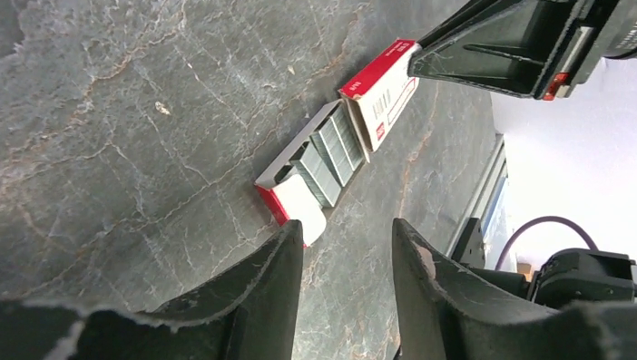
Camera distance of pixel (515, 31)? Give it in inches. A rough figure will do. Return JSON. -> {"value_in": 9}
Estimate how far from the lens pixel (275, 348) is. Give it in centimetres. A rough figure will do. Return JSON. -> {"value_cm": 9}
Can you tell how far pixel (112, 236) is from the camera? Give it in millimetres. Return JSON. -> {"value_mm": 127}
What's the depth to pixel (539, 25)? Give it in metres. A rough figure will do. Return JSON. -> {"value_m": 0.22}
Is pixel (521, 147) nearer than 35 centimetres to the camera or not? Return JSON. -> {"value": false}
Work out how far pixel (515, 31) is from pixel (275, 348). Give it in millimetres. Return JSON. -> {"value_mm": 226}
